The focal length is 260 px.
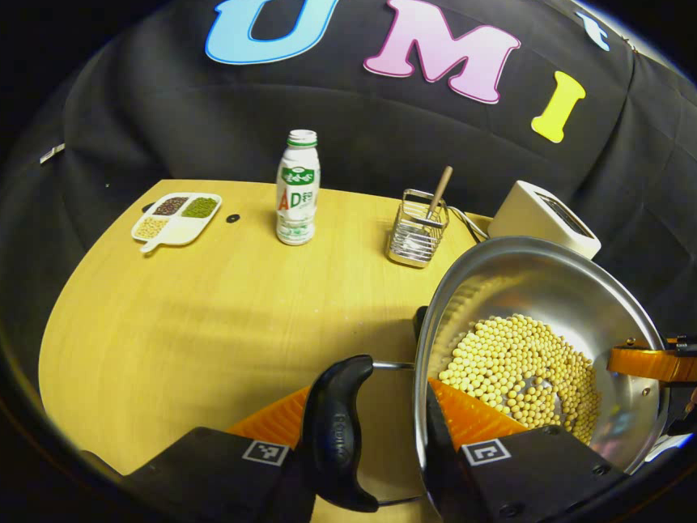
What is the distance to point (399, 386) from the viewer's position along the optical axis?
26.4cm

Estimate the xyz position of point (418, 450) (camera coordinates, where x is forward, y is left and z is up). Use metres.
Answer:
(0.067, -0.023, -0.077)

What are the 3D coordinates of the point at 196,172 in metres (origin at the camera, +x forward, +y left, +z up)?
(0.560, 0.406, 0.262)

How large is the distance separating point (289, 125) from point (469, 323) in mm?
595

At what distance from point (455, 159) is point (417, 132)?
13.5 cm

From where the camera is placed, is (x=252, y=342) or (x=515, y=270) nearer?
(x=515, y=270)

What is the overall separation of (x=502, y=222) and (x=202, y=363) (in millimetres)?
598

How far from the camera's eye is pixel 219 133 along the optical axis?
50.6 cm

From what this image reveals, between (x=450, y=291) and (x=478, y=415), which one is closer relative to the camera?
(x=478, y=415)

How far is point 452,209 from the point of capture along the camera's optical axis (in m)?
0.613

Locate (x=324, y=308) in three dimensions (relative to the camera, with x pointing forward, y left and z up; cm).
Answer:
(33.8, 3.3, -7.1)

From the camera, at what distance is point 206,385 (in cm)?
22.6

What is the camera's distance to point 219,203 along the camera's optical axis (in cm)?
46.1

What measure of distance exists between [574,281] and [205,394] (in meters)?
0.408

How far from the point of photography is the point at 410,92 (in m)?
0.473

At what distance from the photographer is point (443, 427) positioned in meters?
0.074

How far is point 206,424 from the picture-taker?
7.49 inches

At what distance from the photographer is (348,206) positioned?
550mm

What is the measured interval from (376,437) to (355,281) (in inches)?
9.72

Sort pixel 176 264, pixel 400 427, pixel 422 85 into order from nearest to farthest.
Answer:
1. pixel 400 427
2. pixel 176 264
3. pixel 422 85

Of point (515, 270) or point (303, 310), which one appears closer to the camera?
point (515, 270)

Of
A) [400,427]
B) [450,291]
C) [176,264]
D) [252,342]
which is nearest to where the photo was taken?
[450,291]

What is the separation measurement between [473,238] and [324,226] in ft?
1.066
